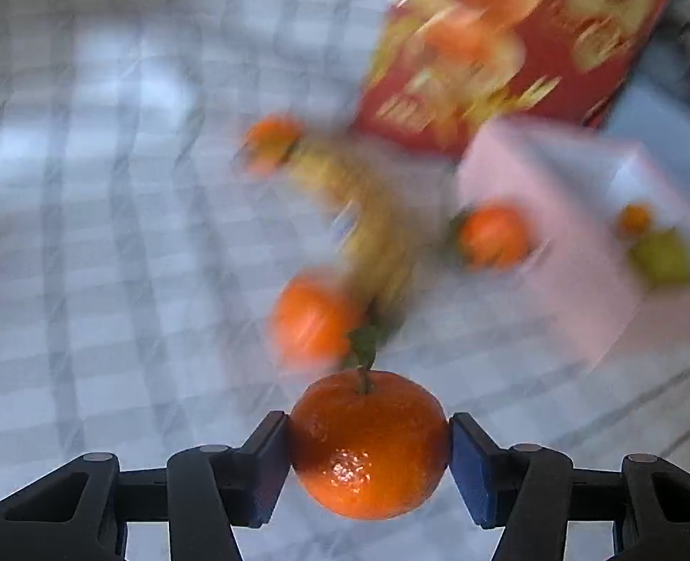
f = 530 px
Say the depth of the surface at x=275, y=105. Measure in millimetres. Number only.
393
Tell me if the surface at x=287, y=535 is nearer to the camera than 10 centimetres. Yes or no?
No.
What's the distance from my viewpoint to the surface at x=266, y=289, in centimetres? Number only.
29.5
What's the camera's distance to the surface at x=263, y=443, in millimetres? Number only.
115
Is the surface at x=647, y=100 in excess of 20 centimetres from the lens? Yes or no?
Yes.
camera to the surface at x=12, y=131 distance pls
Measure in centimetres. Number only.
28.4
